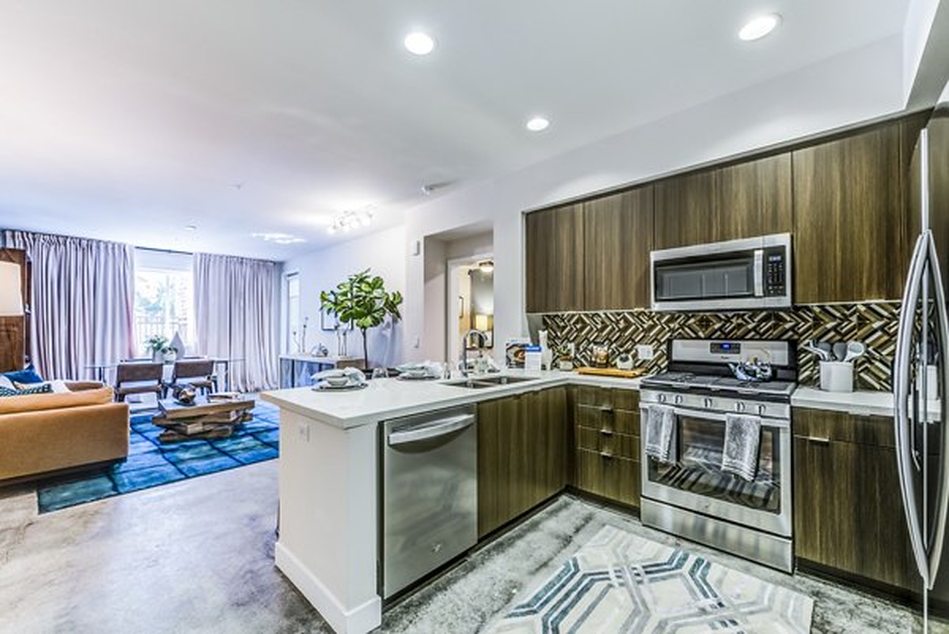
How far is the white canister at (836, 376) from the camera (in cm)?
229.7
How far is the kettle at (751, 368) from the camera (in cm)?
260.4
